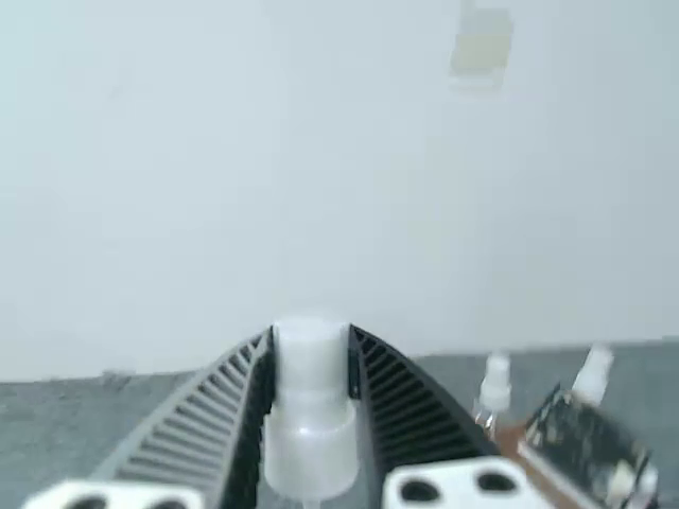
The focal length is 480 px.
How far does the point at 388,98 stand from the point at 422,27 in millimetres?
73

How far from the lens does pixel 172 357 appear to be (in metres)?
0.61

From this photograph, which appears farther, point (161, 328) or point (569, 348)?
point (569, 348)

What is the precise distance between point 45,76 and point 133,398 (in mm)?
351

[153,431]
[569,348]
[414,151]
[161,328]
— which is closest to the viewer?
[153,431]

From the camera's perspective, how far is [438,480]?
73 millimetres

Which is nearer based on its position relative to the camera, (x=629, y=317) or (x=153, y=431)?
(x=153, y=431)

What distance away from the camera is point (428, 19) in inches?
18.46

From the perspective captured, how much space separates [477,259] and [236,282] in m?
0.30

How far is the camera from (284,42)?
0.47m

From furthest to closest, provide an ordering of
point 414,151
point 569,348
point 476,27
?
point 569,348 > point 414,151 > point 476,27

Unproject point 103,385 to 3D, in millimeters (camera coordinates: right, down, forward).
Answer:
(-279, 154, 573)

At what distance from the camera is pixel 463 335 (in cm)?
64.8

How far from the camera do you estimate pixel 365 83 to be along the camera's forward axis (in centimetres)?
49.0

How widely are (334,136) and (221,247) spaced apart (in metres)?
0.18

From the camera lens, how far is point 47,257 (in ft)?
1.76

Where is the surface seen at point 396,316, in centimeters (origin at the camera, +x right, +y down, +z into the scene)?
(7.6, 7.8, 62.2)

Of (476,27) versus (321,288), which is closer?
(476,27)

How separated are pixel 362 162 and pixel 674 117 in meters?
0.36

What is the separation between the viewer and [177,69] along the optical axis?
1.532 ft

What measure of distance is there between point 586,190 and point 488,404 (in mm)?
312

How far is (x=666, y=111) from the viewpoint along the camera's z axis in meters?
0.54

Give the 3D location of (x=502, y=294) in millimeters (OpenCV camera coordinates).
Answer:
(215, 50, 626)
